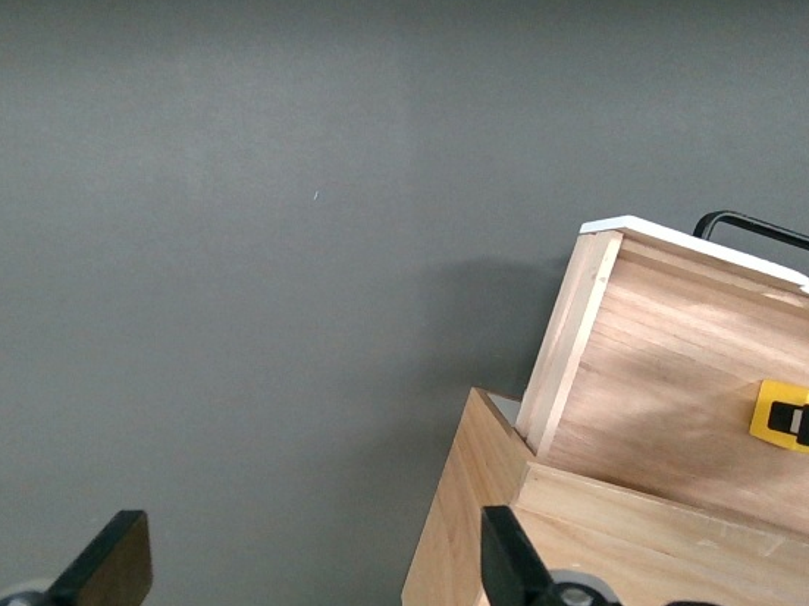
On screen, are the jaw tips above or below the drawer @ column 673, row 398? The jaw tips appear below the drawer @ column 673, row 398 in the image.
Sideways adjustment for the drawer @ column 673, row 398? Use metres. Maybe 0.285 metres to the right.
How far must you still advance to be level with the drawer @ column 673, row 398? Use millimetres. The drawer @ column 673, row 398 is 323 millimetres ahead.
